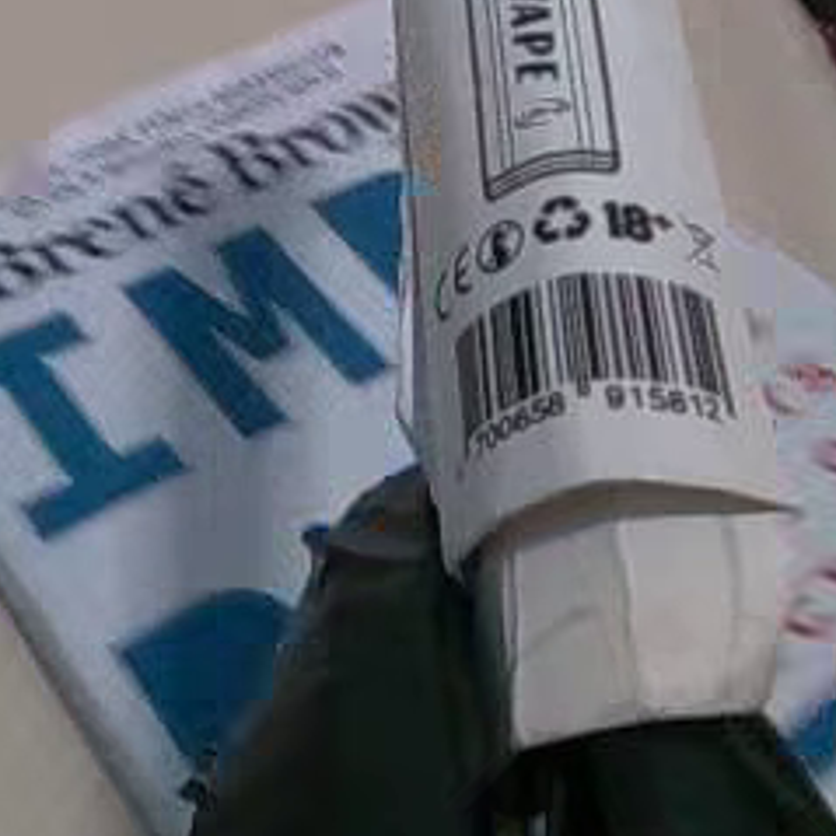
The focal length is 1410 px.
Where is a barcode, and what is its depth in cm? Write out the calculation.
Position in the image: (596, 327)
Endpoints: (457, 364), (717, 332)
Size in the image = √((717 - 457)² + (364 - 332)²) = 262 px
Physical size ≈ 1.6 cm
Depth = focal length × physical size / size in the image = 1410 × 1.6 / 262 = 8.6 cm
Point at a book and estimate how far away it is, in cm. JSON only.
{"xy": [131, 344], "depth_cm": 21.3}
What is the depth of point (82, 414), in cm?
20.3
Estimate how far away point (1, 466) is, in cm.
19.6
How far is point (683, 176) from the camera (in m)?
0.099
